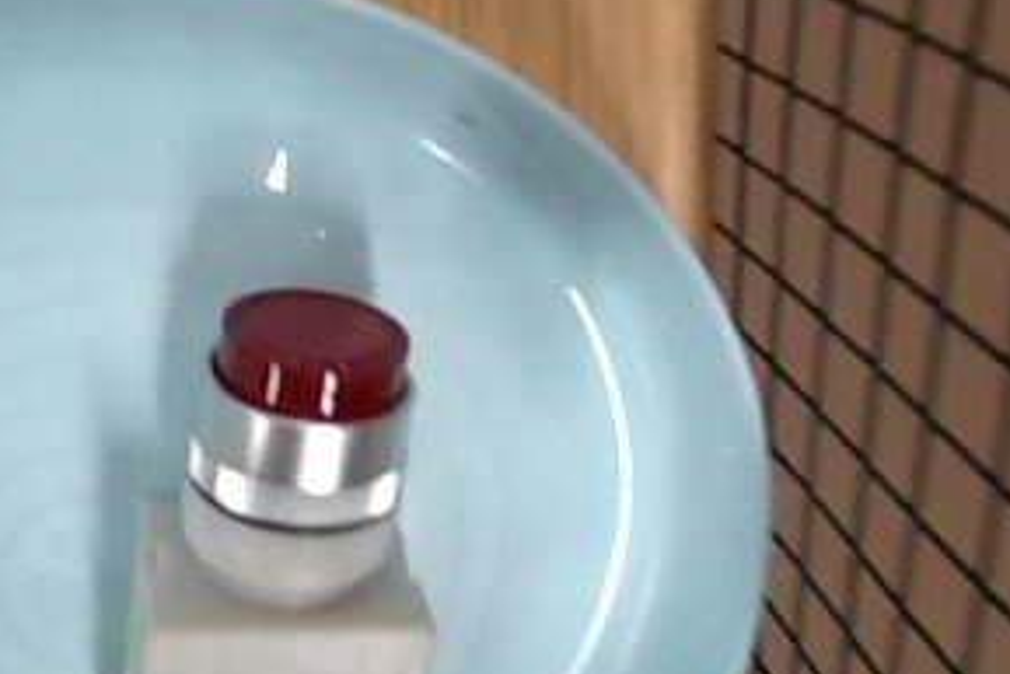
Input: If the dark red cap at [319, 357] slid sideways at a constant speed, which way, right or left, would get it out of the photo sooner?
Output: left
Input: To centre the dark red cap at [319, 357] in the next shot, should the wrist yaw right or left?
Output: left
